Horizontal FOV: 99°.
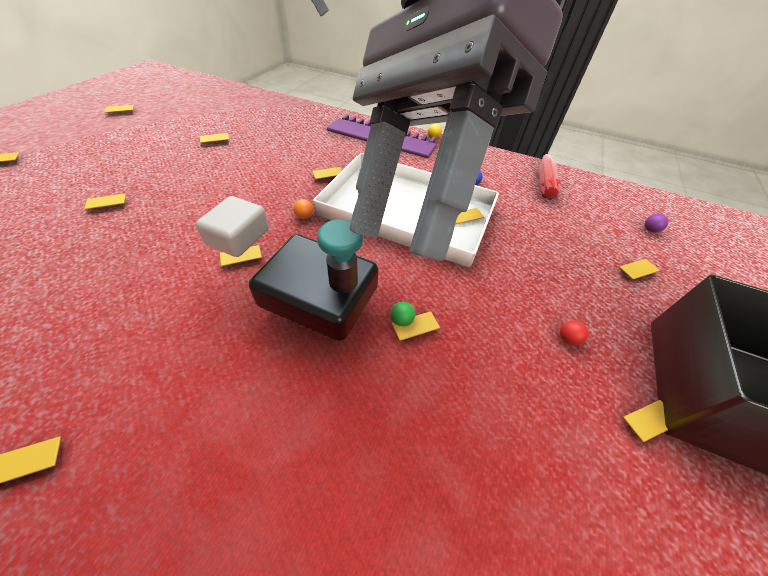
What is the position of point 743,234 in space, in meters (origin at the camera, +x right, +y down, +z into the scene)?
(0.516, -0.077, 0.468)

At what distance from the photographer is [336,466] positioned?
0.255 meters

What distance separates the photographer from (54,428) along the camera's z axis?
0.262 metres

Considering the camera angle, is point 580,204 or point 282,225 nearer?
point 282,225

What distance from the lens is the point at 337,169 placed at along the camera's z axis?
0.507m

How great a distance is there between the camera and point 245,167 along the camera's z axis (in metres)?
0.512

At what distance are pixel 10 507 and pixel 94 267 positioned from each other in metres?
0.235

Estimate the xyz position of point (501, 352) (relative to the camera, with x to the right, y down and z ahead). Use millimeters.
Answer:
(117, 64, 326)

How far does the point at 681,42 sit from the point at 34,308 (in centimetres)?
292.1

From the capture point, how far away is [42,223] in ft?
1.343

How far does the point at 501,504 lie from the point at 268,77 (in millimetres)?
3221

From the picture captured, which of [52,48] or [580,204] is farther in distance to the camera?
[52,48]

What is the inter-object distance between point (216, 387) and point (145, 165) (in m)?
0.410

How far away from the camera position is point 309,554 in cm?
22.1

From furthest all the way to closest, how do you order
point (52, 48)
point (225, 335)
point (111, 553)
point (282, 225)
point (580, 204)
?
point (52, 48)
point (580, 204)
point (282, 225)
point (225, 335)
point (111, 553)

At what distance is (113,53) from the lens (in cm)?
173.5

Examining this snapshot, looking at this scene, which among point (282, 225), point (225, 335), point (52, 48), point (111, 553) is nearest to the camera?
point (111, 553)

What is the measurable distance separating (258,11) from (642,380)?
327.0 centimetres

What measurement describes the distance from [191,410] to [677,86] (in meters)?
2.917

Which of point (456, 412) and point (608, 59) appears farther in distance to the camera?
point (608, 59)

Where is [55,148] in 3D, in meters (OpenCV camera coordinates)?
(-0.521, -0.221, 0.518)

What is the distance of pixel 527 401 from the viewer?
11.65 inches

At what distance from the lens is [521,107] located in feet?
0.536
